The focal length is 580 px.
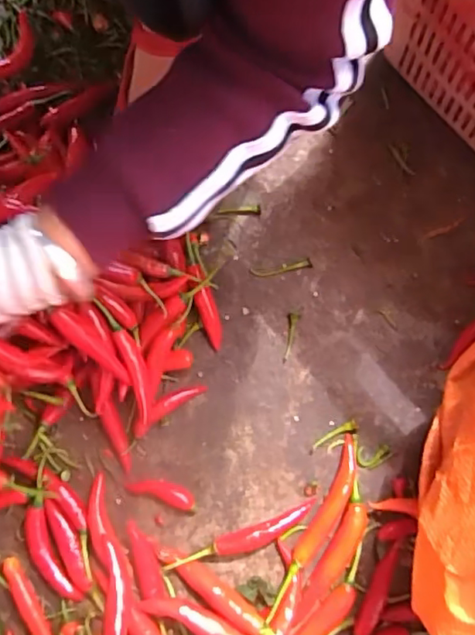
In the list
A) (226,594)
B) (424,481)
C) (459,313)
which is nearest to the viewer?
(424,481)

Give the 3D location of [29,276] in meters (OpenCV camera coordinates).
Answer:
(-0.110, -0.022, 0.308)

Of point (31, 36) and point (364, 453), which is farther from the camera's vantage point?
point (31, 36)

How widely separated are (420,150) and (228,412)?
1.114 feet

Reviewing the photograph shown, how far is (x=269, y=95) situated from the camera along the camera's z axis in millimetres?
335

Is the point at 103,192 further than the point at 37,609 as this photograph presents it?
No

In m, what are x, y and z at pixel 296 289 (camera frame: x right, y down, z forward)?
(0.059, -0.028, 0.571)

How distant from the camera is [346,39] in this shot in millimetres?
306

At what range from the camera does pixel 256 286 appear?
57.2cm

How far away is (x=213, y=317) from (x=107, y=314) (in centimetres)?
9.9

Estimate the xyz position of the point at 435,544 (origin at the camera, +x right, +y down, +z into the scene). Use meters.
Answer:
(0.128, 0.147, 0.377)

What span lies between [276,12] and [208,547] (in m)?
0.428

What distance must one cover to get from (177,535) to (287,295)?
247 mm

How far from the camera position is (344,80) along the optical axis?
1.093 feet

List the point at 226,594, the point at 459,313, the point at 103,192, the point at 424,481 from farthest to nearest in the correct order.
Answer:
the point at 459,313, the point at 226,594, the point at 424,481, the point at 103,192

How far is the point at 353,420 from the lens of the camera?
545mm

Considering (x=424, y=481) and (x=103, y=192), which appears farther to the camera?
(x=424, y=481)

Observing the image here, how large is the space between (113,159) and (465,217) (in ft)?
1.349

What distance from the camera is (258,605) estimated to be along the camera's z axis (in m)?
0.506

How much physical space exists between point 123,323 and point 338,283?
21.1 centimetres

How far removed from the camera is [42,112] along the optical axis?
584 millimetres

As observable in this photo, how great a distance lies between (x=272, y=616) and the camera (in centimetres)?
50.2

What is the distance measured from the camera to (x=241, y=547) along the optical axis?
1.748 ft
